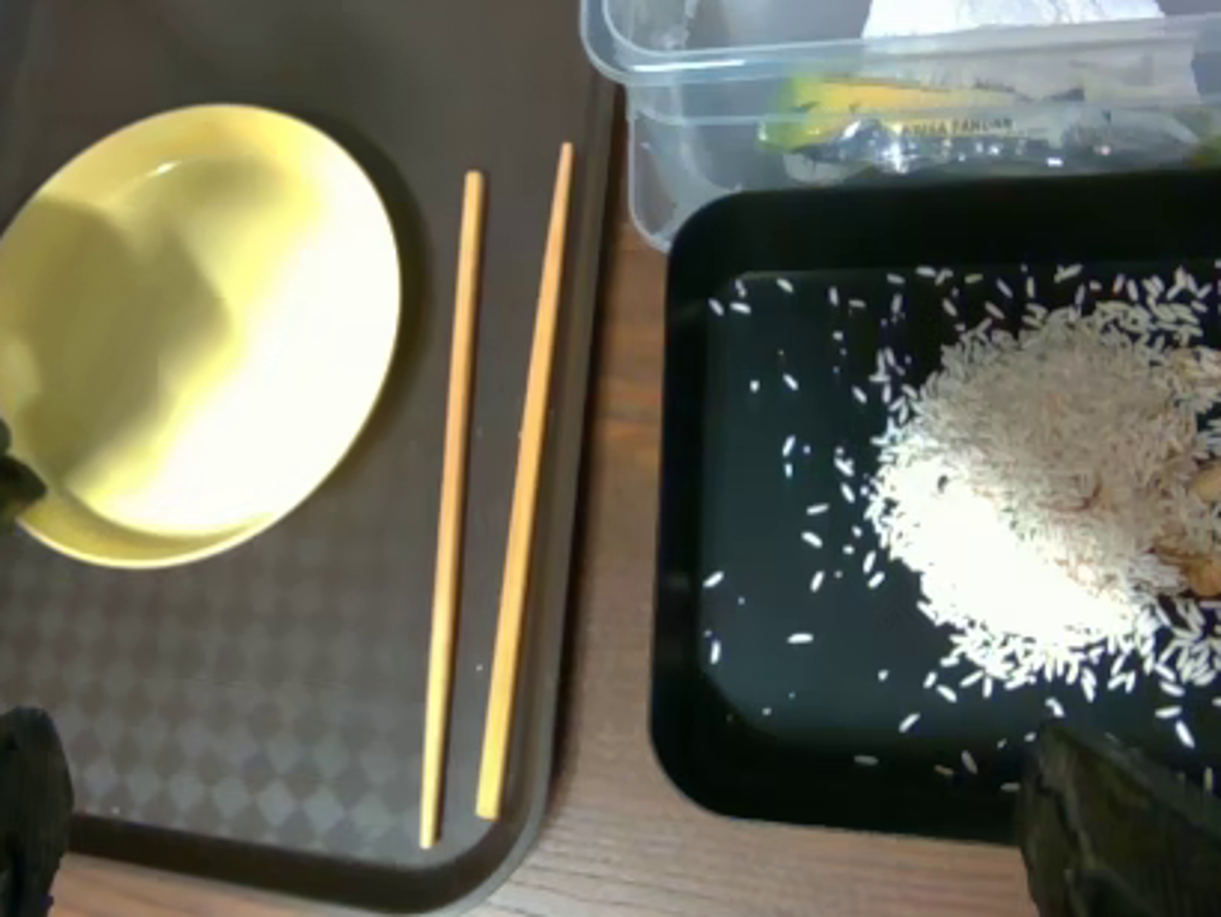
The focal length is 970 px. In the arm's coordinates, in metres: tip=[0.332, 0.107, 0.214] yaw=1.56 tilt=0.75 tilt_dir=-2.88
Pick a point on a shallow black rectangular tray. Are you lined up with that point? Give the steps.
Shallow black rectangular tray: at (781, 716)
Where the gripper would land if lowered vertically: (707, 760)
Gap right in the picture ≈ 0.023 m
Gap up in the picture ≈ 0.013 m
Picture right, in the arm's axes = (cos(yaw), sin(yaw)) = (cos(1.56), sin(1.56)) = (0.011, 1.000)
Picture up, in the arm's axes = (-sin(yaw), cos(yaw)) = (-1.000, 0.011)
Move = gap right · picture right + gap up · picture up = 0.023 · (0.011, 1.000) + 0.013 · (-1.000, 0.011) = (-0.013, 0.023) m
Target = tip + move = (0.332, 0.107) + (-0.013, 0.023) = (0.319, 0.130) m
Distance to move = √((-0.013)² + 0.023²) = 0.026 m
Lined up (within 0.02 m)? 0.026 ≥ 0.02, so no
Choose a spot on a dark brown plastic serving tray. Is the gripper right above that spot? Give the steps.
Dark brown plastic serving tray: at (224, 674)
Where the gripper would land if lowered vertically: (707, 760)
Gap right in the picture ≈ -0.169 m
Gap up in the picture ≈ 0.027 m
Picture right, in the arm's axes = (cos(yaw), sin(yaw)) = (cos(1.56), sin(1.56)) = (0.011, 1.000)
Picture up, in the arm's axes = (-sin(yaw), cos(yaw)) = (-1.000, 0.011)
Move = gap right · picture right + gap up · picture up = -0.169 · (0.011, 1.000) + 0.027 · (-1.000, 0.011) = (-0.029, -0.169) m
Target = tip + move = (0.332, 0.107) + (-0.029, -0.169) = (0.303, -0.062) m
Distance to move = √((-0.029)² + (-0.169)²) = 0.171 m
Lined up (within 0.02 m)? 0.171 ≥ 0.02, so no
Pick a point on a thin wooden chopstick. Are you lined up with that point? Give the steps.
Thin wooden chopstick: at (510, 635)
Where the gripper would land if lowered vertically: (707, 760)
Gap right in the picture ≈ -0.061 m
Gap up in the picture ≈ 0.038 m
Picture right, in the arm's axes = (cos(yaw), sin(yaw)) = (cos(1.56), sin(1.56)) = (0.011, 1.000)
Picture up, in the arm's axes = (-sin(yaw), cos(yaw)) = (-1.000, 0.011)
Move = gap right · picture right + gap up · picture up = -0.061 · (0.011, 1.000) + 0.038 · (-1.000, 0.011) = (-0.039, -0.061) m
Target = tip + move = (0.332, 0.107) + (-0.039, -0.061) = (0.293, 0.046) m
Distance to move = √((-0.039)² + (-0.061)²) = 0.072 m
Lined up (within 0.02 m)? 0.072 ≥ 0.02, so no
